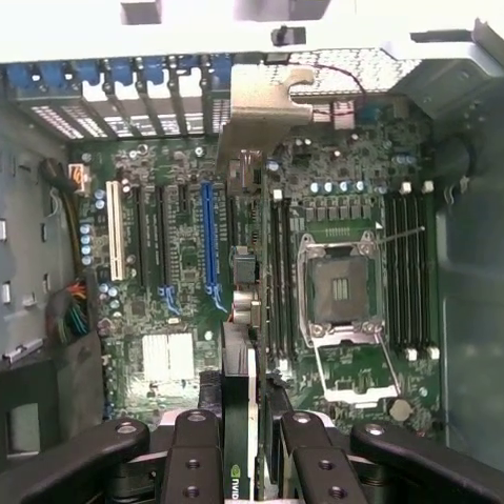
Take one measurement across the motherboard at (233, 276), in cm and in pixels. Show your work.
True size ≈ 30.5 cm
Opposite edges: (97, 283), (435, 268)
Size in pixels = sqrt((435 - 97)^2 + (283 - 268)^2) = 338 px
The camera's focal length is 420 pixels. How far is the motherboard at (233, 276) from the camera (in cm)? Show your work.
Distance from the camera = focal length * true size / size in pixels = 420 * 30.5 / 338 = 37.9 cm
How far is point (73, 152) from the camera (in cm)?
36.7
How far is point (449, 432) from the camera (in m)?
0.37
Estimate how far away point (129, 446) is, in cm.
9.2
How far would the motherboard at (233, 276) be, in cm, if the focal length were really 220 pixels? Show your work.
Distance from the camera = focal length * true size / size in pixels = 220 * 30.5 / 338 = 19.9 cm
